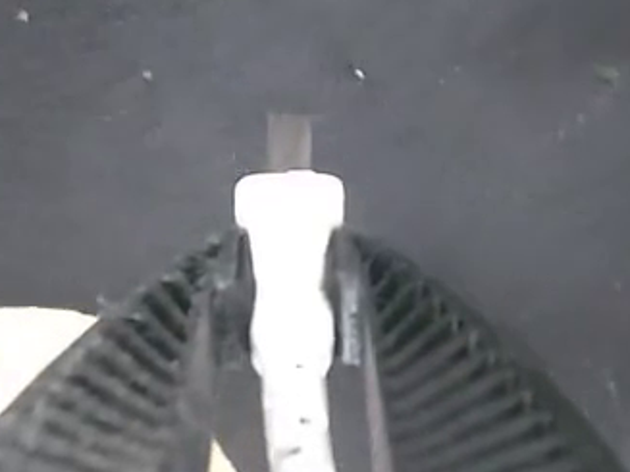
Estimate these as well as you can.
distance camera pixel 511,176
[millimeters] 192 millimeters.
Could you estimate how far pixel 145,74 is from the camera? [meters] The camera is 0.181 meters from pixel 145,74.
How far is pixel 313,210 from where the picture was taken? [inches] I'd estimate 5.1 inches.
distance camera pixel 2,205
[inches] It's 7.8 inches away.
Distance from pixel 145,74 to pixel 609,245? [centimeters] My estimate is 11.0 centimeters.
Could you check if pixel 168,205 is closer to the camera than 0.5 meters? yes
